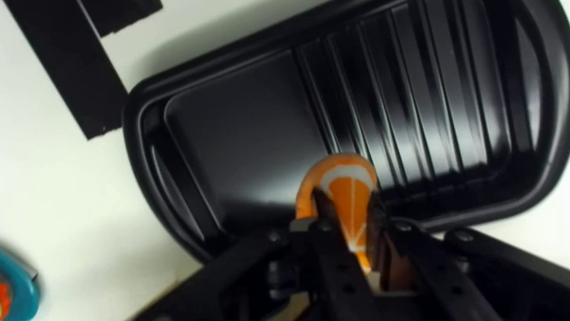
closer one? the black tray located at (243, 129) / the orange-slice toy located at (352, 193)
The orange-slice toy
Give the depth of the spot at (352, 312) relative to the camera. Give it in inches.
3.1 in
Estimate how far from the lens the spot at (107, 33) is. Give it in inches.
9.1 in
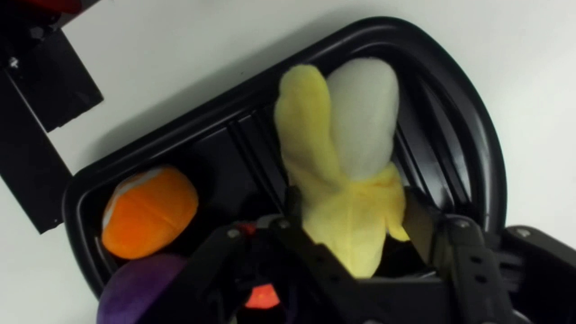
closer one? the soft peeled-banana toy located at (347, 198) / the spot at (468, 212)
The soft peeled-banana toy located at (347, 198)
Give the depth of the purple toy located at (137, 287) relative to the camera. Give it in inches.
6.9 in
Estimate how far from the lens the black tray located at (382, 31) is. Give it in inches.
6.3 in
